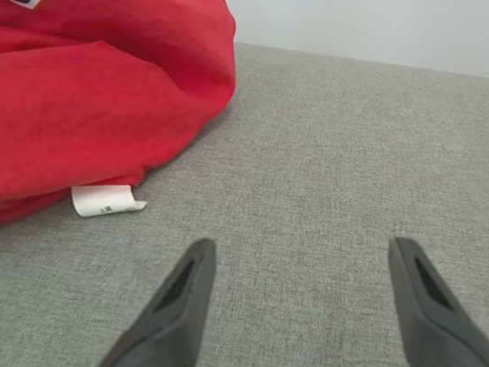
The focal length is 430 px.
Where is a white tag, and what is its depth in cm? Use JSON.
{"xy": [104, 200], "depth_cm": 19.2}
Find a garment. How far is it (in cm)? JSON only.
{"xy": [21, 69], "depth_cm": 17.3}
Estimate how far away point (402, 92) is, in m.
0.320
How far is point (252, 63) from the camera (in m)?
0.338
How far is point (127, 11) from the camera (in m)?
0.190
